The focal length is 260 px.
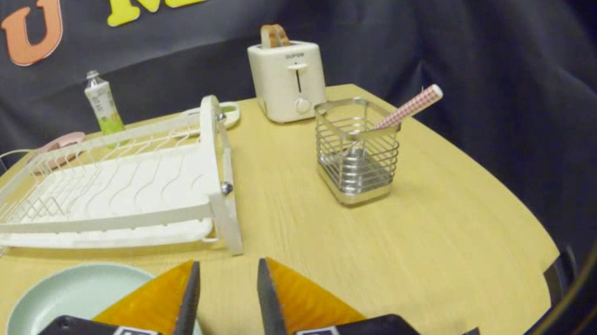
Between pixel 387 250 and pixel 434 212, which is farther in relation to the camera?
pixel 434 212

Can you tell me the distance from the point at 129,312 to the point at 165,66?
77.4 cm

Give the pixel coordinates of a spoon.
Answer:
(404, 109)

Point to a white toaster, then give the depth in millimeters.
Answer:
[287,79], 442 millimeters

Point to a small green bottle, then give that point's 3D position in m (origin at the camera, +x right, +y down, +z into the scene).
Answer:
[103,104], at (-0.415, -0.162, 0.438)

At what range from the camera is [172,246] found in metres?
0.232

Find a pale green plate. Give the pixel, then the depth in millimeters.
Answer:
(68, 301), 139 millimeters

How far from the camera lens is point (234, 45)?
0.671 meters

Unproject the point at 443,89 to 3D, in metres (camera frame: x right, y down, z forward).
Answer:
(0.526, -0.292, 0.764)

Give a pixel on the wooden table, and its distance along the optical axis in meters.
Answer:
[436, 244], 0.210 meters

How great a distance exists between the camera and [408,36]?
30.18 inches

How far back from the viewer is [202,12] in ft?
1.947

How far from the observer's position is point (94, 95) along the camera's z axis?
1.366 ft

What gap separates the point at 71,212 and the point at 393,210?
0.425m

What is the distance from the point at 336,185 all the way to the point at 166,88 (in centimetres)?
65.6

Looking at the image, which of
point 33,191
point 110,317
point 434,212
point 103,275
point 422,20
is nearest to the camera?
point 110,317

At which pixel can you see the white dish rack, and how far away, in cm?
(119, 183), 33.4 cm

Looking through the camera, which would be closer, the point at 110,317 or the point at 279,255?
the point at 110,317

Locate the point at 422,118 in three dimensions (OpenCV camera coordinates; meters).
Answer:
(0.505, -0.209, 0.935)

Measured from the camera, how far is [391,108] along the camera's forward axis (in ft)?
1.698

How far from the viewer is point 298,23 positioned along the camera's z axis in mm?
683

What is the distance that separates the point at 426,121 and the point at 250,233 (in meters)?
0.906

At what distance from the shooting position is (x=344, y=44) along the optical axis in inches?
29.46
